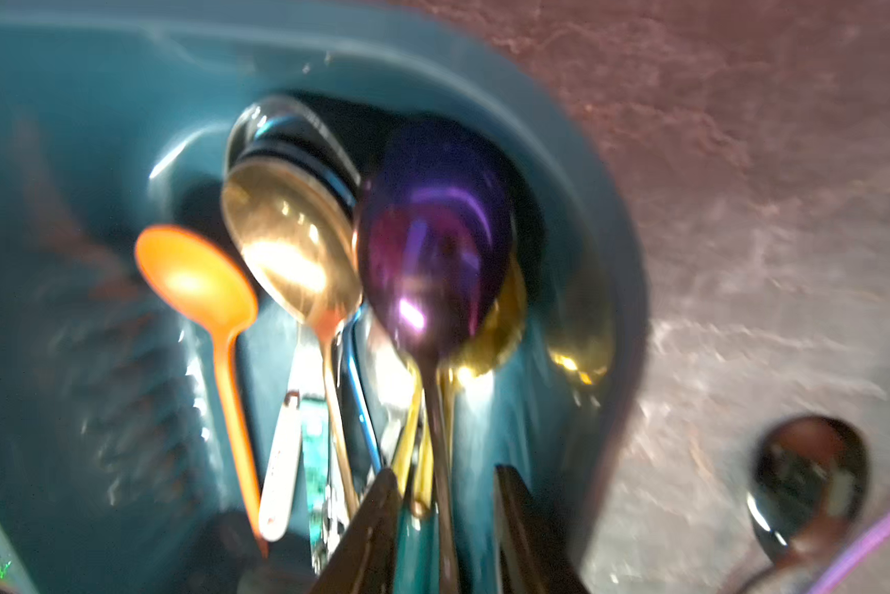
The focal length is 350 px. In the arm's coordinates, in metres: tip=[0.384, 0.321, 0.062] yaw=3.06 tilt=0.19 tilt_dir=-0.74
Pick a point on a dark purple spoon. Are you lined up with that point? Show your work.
Dark purple spoon: at (431, 213)
Going straight down, the gripper lands at: (462, 392)
Error right in the image ~ -0.005 m
Error up in the image ~ 0.068 m
Image right, in the arm's axes = (cos(yaw), sin(yaw)) = (cos(3.06), sin(3.06)) = (-0.997, 0.082)
Image up, in the arm's axes = (-sin(yaw), cos(yaw)) = (-0.082, -0.997)
Move = error right * image right + error up * image up = -0.005 * (-0.997, 0.082) + 0.068 * (-0.082, -0.997) = (-0.001, -0.068) m
Target = tip + move = (0.384, 0.321) + (-0.001, -0.068) = (0.383, 0.253) m
Length of the move = sqrt((-0.001)**2 + (-0.068)**2) = 0.068 m
Lined up (within 0.02 m)? 0.068 >= 0.02, so no
